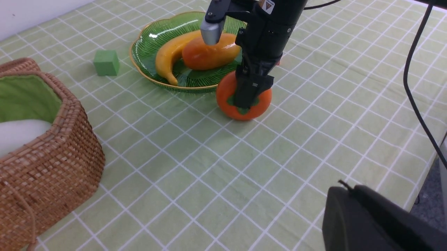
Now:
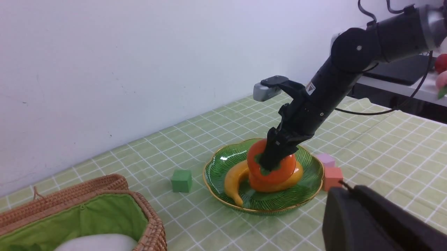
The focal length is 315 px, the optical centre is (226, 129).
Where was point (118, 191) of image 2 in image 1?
[22, 72]
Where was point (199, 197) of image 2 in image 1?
[129, 80]
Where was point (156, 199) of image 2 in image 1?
[80, 84]
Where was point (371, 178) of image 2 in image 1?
[309, 50]
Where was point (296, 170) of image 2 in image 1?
[233, 45]
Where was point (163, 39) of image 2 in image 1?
out of view
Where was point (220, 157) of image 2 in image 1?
[149, 35]
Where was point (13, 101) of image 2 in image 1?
out of view
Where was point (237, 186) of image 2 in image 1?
[170, 65]
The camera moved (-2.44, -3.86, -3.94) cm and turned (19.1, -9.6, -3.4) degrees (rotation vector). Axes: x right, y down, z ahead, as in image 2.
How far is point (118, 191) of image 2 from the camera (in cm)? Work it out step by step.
Match in image 1: (22, 72)
Lens distortion: small
Corrected for the turn = (22, 72) rotated by (-19.1, 9.6, 3.4) degrees = (92, 169)
Parallax in x = 92 − 118 = -26 px
Pixels from centre = 92 − 226 = -134 px
Depth = (focal length × move right − pixels from centre × move ahead) / parallax = (315 × (-2.44) − (-134) × (-3.94)) / (-26) = (-768.6 − 527.96) / (-26) = -1296.56 / (-26) = 49.9 cm
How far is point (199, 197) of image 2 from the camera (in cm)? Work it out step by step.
Match in image 1: (129, 80)
Lens distortion: small
Corrected for the turn = (129, 80) rotated by (-19.1, 9.6, 3.4) degrees = (185, 182)
Parallax in y = 182 − 197 = -15 px
Pixels from centre = 182 − 129 = 53 px
Depth = (focal length × move down − pixels from centre × move ahead) / parallax = (315 × (-3.86) − 53 × (-3.94)) / (-15) = (-1215.9 − (-208.82)) / (-15) = -1007.08 / (-15) = 67.1 cm
